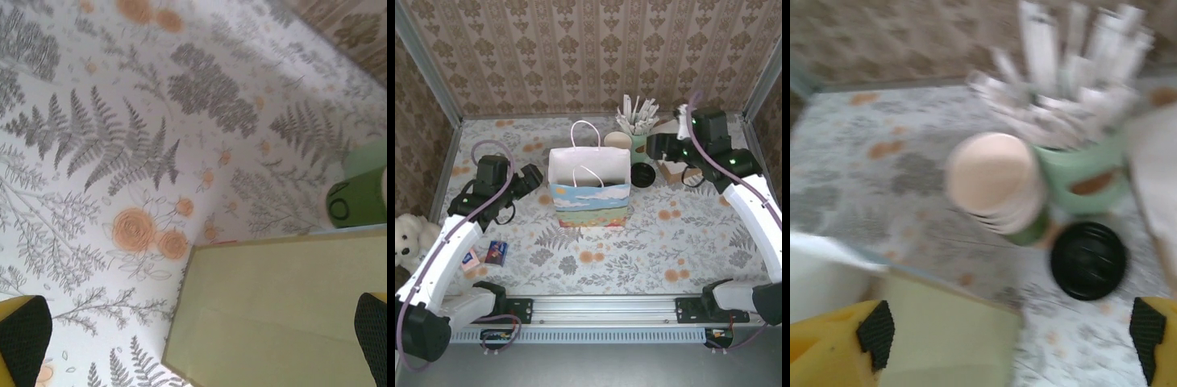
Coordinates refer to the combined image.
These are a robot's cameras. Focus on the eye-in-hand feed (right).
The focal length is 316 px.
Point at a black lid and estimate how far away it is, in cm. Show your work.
Position in the image: (1088, 259)
Edges: (1060, 233), (1115, 288)
Apparent size = √((1115 - 1060)² + (288 - 233)²) = 78 px
Real size ≈ 8.4 cm
Distance = focal length · real size / apparent size = 316 · 8.4 / 78 = 34.0 cm
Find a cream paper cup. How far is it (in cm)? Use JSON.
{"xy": [994, 181], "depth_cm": 30.0}
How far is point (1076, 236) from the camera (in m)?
0.376
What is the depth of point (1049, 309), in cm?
38.0
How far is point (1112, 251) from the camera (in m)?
0.360
